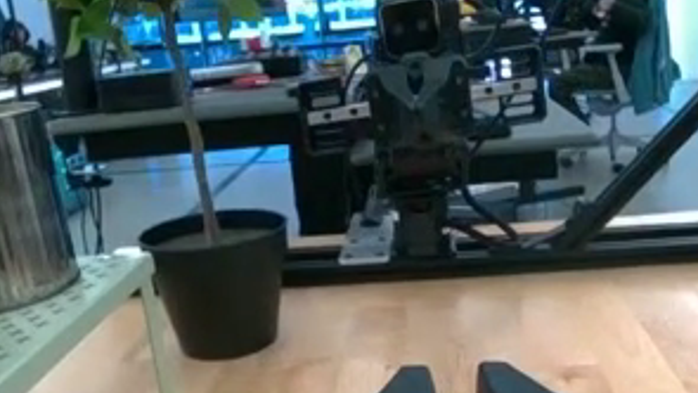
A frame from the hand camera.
Pixel (488, 358) is at a depth of 56.7 cm.
The estimated depth of pixel (223, 214) from the camera is 67.7 cm.
The direct distance between pixel (559, 147) and pixel (415, 311) works out to 49.5 cm.
Of the two, pixel (107, 311) and pixel (415, 311), the one nearest the camera is pixel (107, 311).
Between pixel (237, 334) and pixel (559, 147), the greater distance from the camera belongs to pixel (559, 147).
The distance from the camera to pixel (197, 259) is 58.5 cm.
Straight-line distance, pixel (488, 358) to pixel (107, 311): 30.0 cm.
